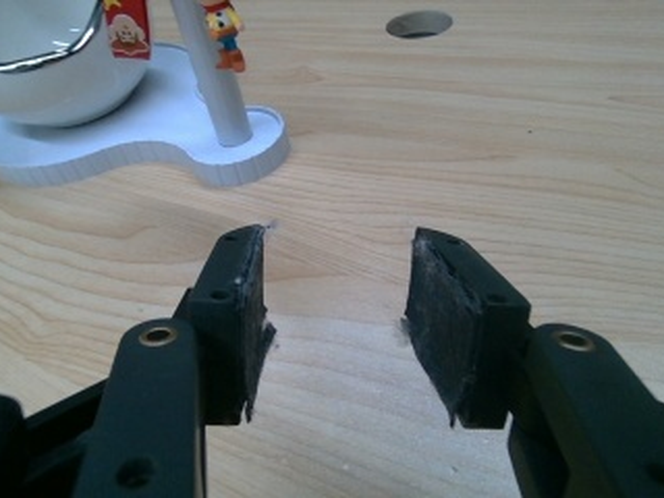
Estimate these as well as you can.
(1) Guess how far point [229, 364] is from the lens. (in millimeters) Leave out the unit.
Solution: 76
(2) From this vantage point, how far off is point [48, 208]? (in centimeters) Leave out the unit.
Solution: 25.4
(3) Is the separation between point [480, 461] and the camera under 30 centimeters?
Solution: yes
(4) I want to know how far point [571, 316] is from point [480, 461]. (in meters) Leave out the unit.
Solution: 0.065
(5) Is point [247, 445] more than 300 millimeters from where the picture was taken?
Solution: no
